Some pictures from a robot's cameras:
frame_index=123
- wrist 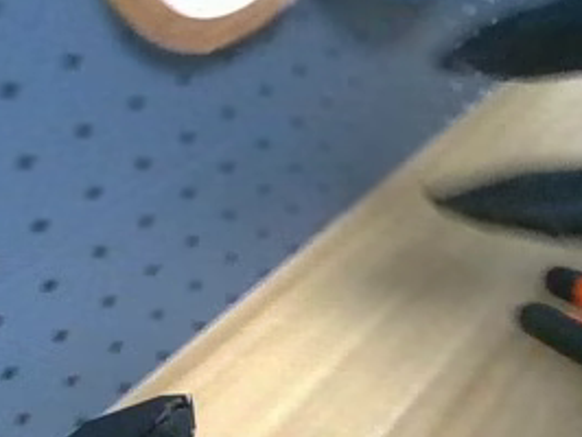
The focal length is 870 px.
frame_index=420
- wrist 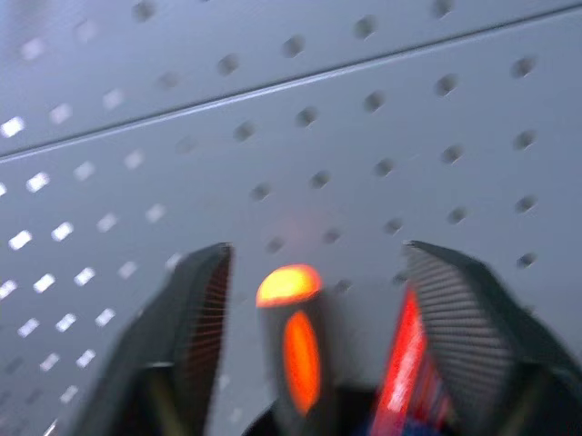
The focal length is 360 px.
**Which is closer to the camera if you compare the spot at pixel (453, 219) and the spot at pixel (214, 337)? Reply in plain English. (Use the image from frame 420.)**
Going with the spot at pixel (214, 337).

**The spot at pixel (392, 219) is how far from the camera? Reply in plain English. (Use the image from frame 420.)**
Around 0.155 metres.

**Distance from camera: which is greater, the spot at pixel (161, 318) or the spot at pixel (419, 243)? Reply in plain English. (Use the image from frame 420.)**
The spot at pixel (419, 243), it's more distant.

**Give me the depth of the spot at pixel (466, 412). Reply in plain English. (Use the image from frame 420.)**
I'd estimate 0.074 metres.

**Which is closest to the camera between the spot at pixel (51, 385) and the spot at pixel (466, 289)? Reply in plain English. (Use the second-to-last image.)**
The spot at pixel (51, 385) is closer to the camera.

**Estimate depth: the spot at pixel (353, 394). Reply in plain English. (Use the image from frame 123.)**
Approximately 0.355 metres.

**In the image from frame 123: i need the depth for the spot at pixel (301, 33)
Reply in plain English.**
That's 0.359 metres.

